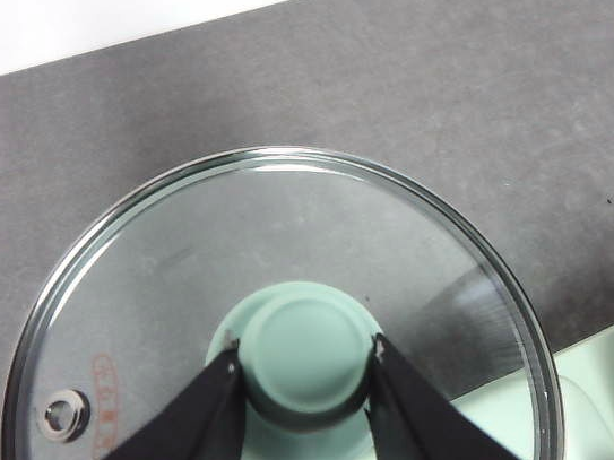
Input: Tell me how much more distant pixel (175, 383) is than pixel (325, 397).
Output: 0.049 metres
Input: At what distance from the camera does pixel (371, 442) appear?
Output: 0.121 metres
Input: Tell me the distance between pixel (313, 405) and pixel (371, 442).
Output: 0.028 metres
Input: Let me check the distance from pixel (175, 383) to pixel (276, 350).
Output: 0.059 metres
